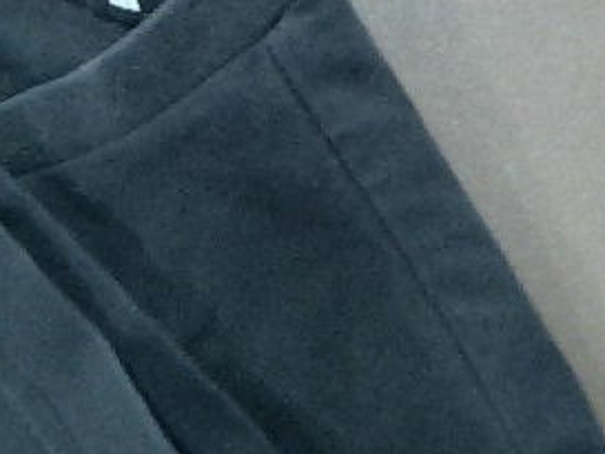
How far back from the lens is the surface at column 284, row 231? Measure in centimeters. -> I'd estimate 17.6 cm.
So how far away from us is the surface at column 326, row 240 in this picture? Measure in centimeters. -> 17.4 cm.
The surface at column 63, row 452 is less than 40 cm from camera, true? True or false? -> True
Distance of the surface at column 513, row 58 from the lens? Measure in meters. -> The camera is 0.173 m from the surface at column 513, row 58.
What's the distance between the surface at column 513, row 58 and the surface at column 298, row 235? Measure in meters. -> Estimated: 0.047 m.
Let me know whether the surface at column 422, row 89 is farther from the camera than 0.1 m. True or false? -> True
